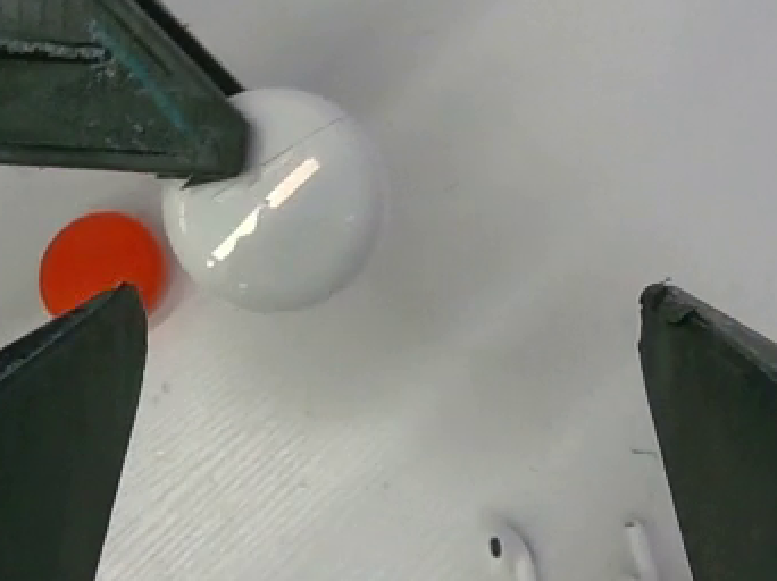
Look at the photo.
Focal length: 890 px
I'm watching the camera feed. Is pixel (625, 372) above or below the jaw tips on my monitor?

In the shot, pixel (625, 372) is below the jaw tips.

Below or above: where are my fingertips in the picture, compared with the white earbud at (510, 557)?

In the picture, the fingertips are above the white earbud at (510, 557).

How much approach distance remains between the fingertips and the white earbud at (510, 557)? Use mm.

Close to 13 mm.

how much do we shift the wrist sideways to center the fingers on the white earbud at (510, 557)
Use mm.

38 mm to the right, approximately.

